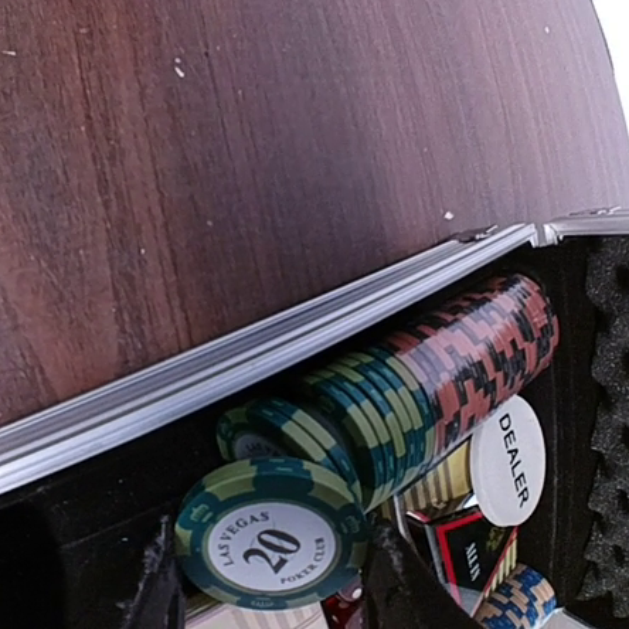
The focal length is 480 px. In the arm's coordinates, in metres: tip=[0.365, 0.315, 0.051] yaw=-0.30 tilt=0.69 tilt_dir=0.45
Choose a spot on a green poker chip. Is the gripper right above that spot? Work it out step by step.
Green poker chip: pixel (272, 530)
Where the gripper would land: (272, 542)
Error right in the picture ~ -0.004 m
Error up in the picture ~ 0.007 m
Picture right, in the arm's axes = (cos(yaw), sin(yaw)) = (cos(-0.30), sin(-0.30)) = (0.955, -0.296)
Picture up, in the arm's axes = (-sin(yaw), cos(yaw)) = (0.296, 0.955)
Move = error right * picture right + error up * picture up = -0.004 * (0.955, -0.296) + 0.007 * (0.296, 0.955) = (-0.002, 0.008) m
Target = tip + move = (0.365, 0.315) + (-0.002, 0.008) = (0.363, 0.323) m
Distance to move = sqrt((-0.002)**2 + 0.008**2) = 0.008 m
Lined up (within 0.02 m)? 0.008 < 0.02, so yes
